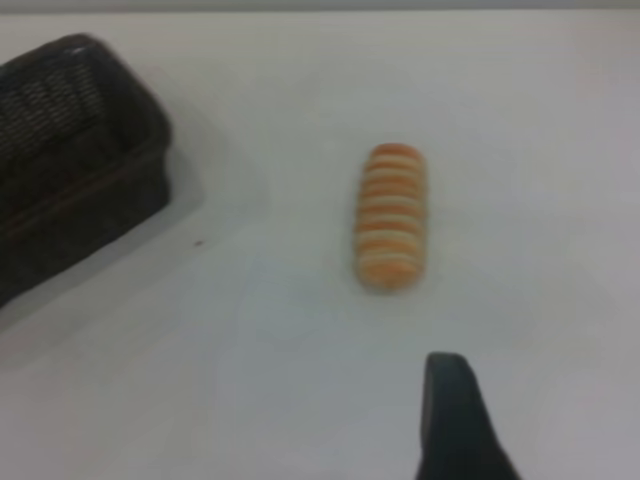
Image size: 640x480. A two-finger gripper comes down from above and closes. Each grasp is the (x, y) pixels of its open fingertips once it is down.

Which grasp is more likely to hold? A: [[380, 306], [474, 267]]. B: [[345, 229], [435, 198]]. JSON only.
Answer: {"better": "B", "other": "slips"}

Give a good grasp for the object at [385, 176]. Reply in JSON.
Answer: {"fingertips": [[345, 217], [436, 221]]}

